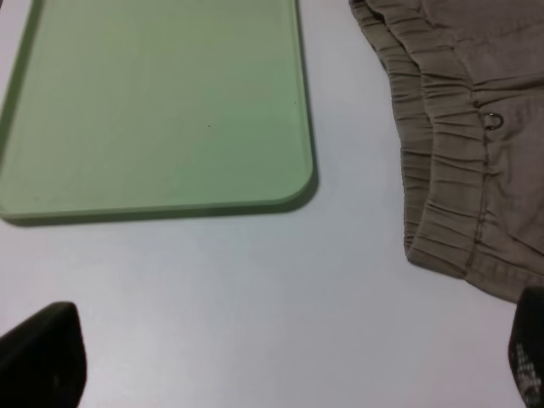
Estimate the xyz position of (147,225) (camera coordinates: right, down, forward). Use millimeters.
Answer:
(-95, 18, 397)

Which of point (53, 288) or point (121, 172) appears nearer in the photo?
point (53, 288)

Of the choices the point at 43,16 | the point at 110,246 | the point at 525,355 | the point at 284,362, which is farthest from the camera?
the point at 43,16

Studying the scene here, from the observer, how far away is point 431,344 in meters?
0.344

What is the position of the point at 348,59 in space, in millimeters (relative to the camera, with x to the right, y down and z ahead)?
(73, -133, 485)

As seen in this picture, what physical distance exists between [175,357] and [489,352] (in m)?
0.206

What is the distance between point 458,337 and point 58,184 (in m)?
0.319

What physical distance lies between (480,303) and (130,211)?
10.31 inches

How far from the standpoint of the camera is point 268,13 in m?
0.518

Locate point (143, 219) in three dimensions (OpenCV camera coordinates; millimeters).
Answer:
(-99, 14, 400)

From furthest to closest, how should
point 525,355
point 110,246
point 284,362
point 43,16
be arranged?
point 43,16 > point 110,246 > point 284,362 > point 525,355

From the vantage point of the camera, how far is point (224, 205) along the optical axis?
394 mm

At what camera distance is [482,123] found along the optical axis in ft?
1.310

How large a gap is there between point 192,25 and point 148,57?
0.058m

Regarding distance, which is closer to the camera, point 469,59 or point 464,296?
point 464,296

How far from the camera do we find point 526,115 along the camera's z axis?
0.401 metres

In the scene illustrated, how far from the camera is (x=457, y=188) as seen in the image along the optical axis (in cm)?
38.6

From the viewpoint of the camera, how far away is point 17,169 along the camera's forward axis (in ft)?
1.390

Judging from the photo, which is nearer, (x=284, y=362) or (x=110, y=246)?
(x=284, y=362)

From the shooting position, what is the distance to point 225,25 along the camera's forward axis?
510mm

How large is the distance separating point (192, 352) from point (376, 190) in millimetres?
185

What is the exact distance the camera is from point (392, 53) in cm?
45.4

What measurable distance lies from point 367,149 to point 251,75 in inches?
5.09
